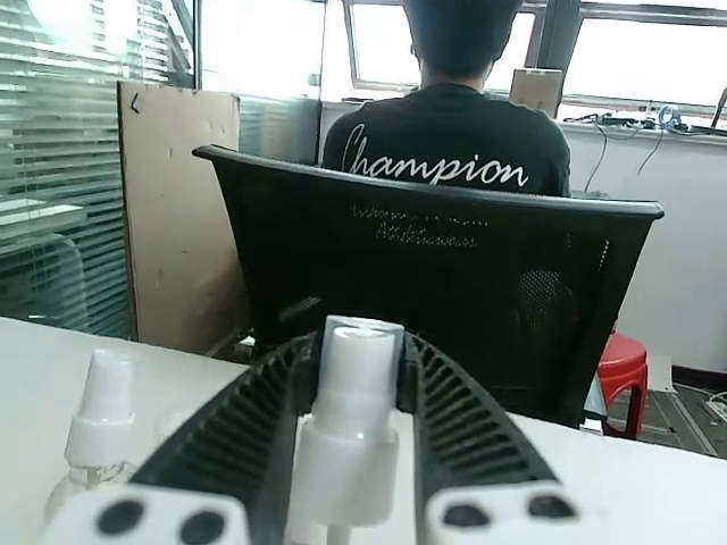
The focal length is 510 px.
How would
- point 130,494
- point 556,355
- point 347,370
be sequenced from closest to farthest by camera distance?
1. point 130,494
2. point 347,370
3. point 556,355

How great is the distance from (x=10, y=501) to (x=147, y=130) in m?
0.929

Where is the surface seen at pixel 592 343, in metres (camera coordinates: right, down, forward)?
(0.234, 0.075, 0.546)

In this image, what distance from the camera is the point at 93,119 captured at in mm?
1036

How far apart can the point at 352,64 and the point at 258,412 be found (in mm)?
2365

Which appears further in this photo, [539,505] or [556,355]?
[556,355]

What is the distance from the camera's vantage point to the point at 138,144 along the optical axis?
42.67 inches

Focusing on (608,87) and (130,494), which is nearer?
(130,494)

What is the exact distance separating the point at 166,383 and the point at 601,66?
2.114 metres

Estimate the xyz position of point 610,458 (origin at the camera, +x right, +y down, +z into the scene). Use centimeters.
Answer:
(20.7, 16.1, 44.8)

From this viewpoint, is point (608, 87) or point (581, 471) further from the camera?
point (608, 87)

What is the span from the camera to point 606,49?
2014 mm

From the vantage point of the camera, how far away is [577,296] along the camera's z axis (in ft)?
1.731

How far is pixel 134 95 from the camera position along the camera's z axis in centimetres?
105.6

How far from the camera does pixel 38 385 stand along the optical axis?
0.474 meters

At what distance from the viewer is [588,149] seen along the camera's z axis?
2040 millimetres

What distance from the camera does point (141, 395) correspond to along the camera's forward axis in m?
0.477

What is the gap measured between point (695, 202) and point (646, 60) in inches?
22.93

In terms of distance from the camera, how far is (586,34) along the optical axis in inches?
78.89

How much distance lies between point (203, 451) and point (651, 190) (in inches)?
88.26

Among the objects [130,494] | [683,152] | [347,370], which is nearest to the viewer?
[130,494]

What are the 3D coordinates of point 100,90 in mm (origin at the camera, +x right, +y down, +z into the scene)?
(-549, -369, 1037)

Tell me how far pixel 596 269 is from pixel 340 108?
1973 mm
